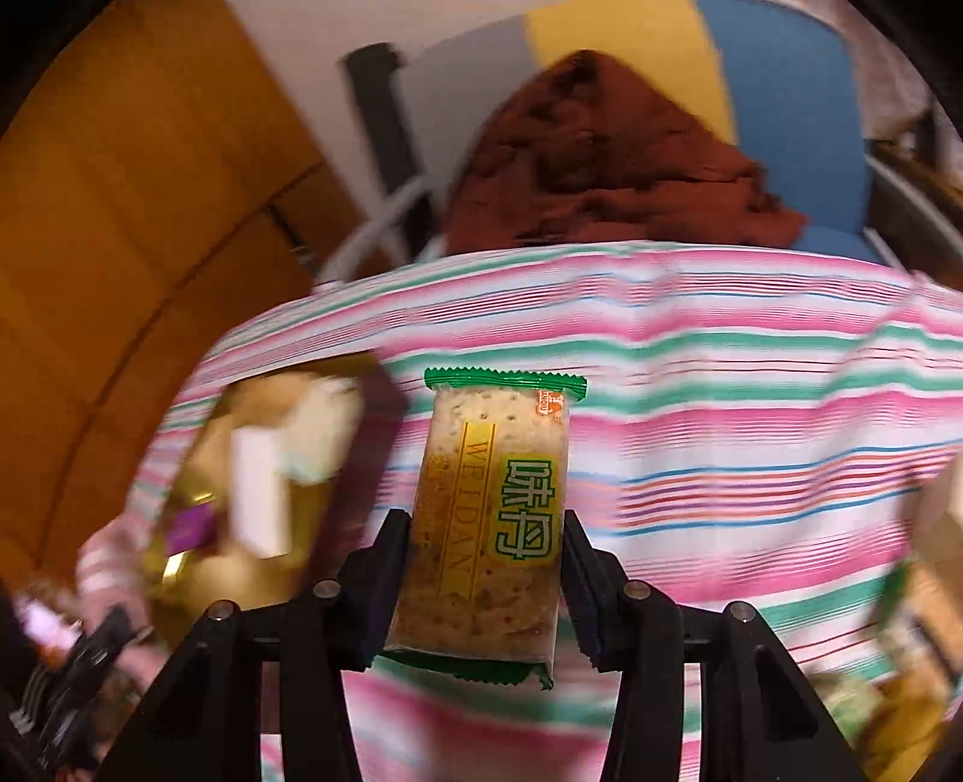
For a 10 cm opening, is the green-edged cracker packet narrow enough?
yes
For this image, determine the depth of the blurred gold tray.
25.6 cm
